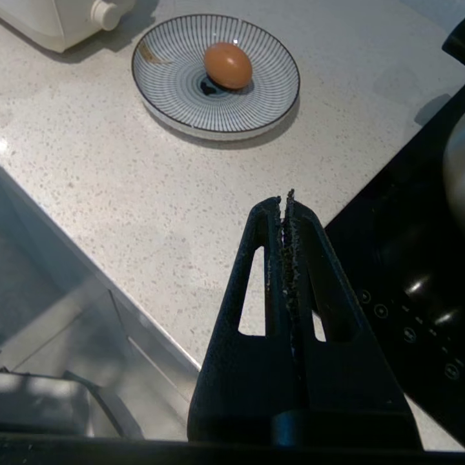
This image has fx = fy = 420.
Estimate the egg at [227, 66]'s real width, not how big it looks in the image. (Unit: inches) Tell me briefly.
The width of the egg at [227, 66] is 2.2 inches.
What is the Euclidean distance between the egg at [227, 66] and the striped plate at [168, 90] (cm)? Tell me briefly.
Between the egg at [227, 66] and the striped plate at [168, 90], the distance is 6.9 centimeters.
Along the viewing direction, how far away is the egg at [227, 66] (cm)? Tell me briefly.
The distance between the lens and the egg at [227, 66] is 43.7 centimeters.
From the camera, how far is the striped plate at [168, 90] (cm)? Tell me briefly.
The distance from the camera to the striped plate at [168, 90] is 44.9 centimeters.
